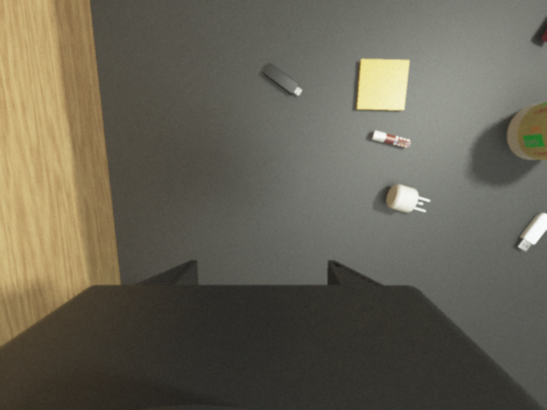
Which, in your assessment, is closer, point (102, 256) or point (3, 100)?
point (3, 100)

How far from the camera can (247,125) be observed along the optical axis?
0.339m

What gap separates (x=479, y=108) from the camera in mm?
328

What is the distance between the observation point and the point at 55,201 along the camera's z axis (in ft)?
1.468

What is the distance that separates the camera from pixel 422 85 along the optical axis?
326 millimetres

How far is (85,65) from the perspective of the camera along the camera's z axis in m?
0.517

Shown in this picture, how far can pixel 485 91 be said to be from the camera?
32.5cm

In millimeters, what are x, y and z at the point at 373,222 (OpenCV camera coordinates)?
(126, 22, 356)

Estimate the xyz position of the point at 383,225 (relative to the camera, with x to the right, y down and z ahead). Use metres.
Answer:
(0.139, 0.025, 0.356)

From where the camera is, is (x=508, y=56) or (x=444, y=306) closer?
(x=508, y=56)

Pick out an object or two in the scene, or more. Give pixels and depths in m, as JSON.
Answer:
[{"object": "charger", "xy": [403, 198], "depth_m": 0.318}, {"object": "plug", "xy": [281, 79], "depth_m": 0.322}, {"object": "tile", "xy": [382, 84], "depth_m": 0.320}, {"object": "battery", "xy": [391, 139], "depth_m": 0.327}]

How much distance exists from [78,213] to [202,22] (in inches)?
15.25

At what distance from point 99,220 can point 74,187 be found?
0.297 ft

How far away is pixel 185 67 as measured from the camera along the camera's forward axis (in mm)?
329

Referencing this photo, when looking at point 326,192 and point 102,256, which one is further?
point 102,256

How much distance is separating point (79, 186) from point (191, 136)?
294 millimetres

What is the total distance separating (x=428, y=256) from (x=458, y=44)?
25.2cm

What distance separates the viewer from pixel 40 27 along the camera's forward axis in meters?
0.420
